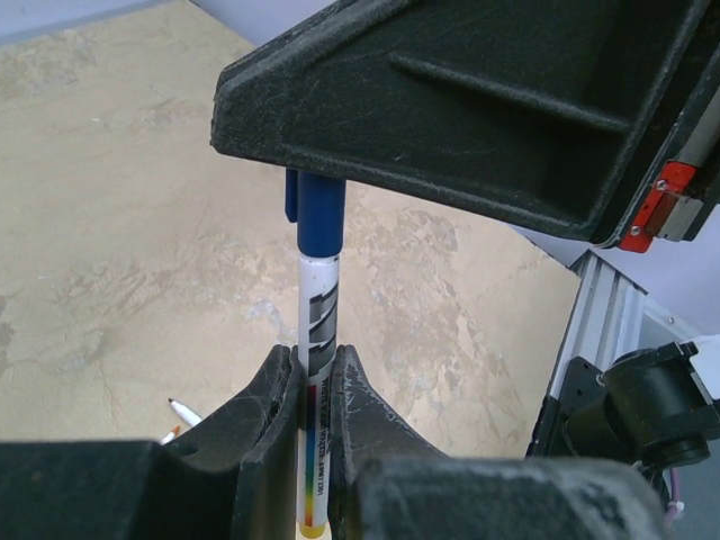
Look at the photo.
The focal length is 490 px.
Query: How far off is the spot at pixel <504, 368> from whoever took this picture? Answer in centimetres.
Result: 51.6 cm
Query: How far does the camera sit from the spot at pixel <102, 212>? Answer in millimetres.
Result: 444 mm
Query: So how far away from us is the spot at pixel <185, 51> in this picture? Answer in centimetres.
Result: 63.6 cm
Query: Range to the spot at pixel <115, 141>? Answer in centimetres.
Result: 50.0 cm
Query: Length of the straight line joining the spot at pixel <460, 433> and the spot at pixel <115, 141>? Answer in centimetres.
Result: 45.6 cm
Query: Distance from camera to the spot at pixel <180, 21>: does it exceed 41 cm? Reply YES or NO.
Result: YES
